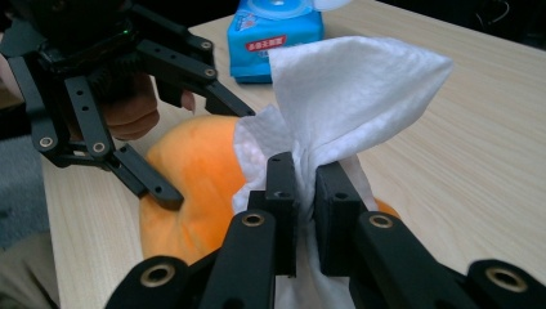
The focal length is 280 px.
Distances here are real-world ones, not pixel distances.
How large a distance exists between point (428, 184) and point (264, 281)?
0.232 m

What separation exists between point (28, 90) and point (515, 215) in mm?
327

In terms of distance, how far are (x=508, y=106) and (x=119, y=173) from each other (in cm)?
37.7

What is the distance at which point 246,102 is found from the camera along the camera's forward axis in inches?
13.25

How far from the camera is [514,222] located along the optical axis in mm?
209

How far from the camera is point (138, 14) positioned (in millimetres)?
175

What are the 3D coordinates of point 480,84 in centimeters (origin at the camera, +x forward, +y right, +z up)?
(33.6, 25.2, 8.5)

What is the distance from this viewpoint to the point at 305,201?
89 mm

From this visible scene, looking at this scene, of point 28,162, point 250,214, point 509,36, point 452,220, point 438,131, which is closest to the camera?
point 250,214

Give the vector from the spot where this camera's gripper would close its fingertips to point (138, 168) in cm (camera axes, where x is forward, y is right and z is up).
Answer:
(2.4, -7.4, 0.0)

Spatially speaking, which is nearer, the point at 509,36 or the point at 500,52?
the point at 500,52

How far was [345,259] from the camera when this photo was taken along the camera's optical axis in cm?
7.5

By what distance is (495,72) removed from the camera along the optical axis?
0.352 metres

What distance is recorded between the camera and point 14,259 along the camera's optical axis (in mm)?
298

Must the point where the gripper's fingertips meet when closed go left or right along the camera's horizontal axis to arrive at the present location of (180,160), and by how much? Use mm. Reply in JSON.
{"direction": "left", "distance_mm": 47}

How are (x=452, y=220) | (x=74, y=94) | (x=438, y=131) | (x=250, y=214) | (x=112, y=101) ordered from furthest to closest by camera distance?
(x=438, y=131)
(x=452, y=220)
(x=112, y=101)
(x=74, y=94)
(x=250, y=214)

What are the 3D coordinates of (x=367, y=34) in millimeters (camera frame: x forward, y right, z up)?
(449, 153, 194)

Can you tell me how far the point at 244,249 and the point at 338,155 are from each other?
1.84 inches

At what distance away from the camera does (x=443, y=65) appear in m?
0.088

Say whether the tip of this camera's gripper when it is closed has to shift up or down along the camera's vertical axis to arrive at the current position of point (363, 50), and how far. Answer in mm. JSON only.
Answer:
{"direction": "up", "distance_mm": 39}

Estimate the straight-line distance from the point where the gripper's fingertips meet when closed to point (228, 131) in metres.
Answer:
0.032

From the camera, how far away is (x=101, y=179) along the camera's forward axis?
0.861ft

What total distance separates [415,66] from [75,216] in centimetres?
27.0

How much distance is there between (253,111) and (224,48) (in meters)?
0.317

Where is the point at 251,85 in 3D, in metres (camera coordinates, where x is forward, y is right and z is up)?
(0.362, -0.027, 0.089)

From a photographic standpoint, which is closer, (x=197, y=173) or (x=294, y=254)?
(x=294, y=254)

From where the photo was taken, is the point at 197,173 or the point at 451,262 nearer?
the point at 197,173
